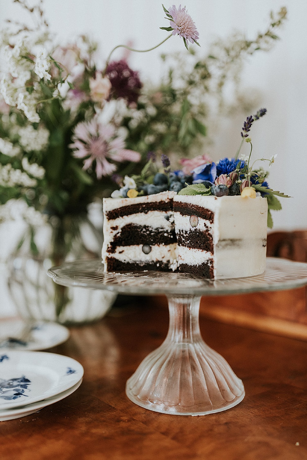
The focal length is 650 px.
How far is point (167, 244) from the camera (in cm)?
72.5
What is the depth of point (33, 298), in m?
0.905
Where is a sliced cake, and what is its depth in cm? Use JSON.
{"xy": [220, 235], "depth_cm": 64.0}
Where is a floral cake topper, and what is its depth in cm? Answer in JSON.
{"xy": [207, 176], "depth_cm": 70.1}
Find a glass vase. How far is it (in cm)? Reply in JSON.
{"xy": [48, 255], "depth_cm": 89.4}
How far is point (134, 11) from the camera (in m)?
1.158
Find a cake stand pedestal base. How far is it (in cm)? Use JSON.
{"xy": [184, 370], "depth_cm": 66.2}
